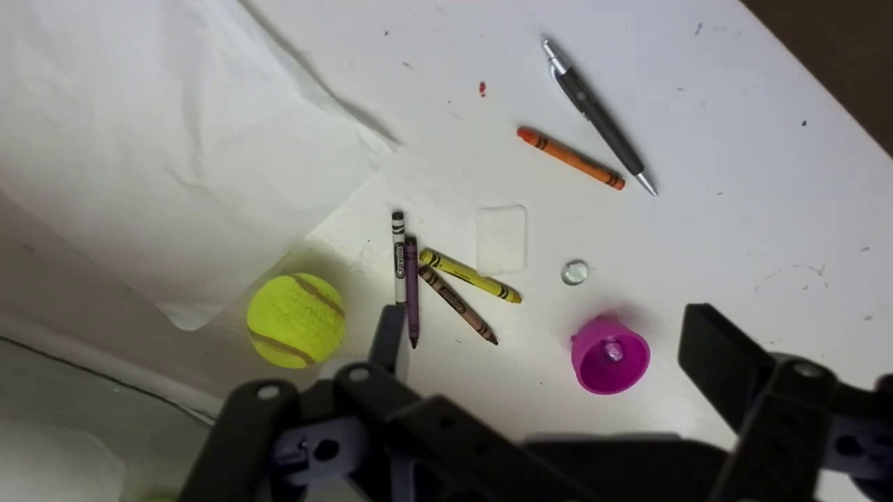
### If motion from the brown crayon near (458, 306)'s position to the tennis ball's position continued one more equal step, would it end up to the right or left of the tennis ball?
left

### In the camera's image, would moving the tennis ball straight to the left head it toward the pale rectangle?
no

